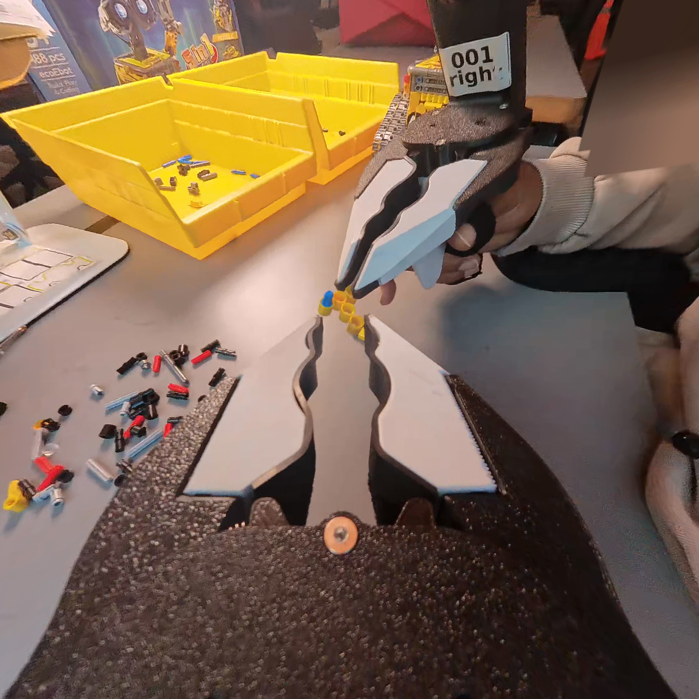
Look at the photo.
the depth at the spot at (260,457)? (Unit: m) 0.070 m
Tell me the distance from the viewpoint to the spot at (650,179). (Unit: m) 0.224 m
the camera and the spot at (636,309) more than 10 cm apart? yep
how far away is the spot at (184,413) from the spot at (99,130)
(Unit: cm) 45.3 cm
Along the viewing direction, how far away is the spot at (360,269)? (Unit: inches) 5.8 in
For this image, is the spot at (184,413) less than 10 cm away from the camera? nope
